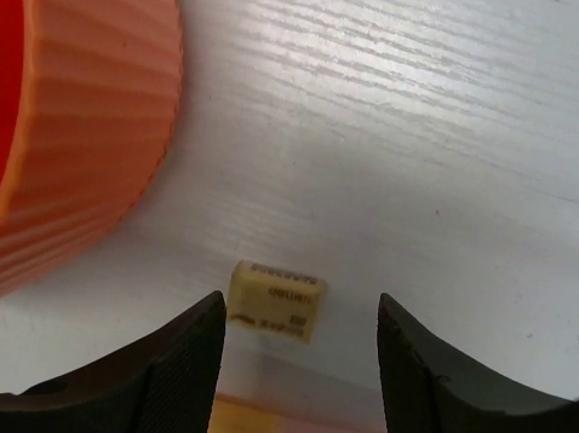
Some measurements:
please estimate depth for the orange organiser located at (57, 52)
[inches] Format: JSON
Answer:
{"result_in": 3.0}
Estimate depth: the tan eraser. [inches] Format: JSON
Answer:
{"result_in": 6.6}
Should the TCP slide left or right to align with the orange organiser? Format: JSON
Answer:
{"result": "left"}
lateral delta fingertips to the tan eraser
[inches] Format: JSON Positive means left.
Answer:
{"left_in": 0.4}
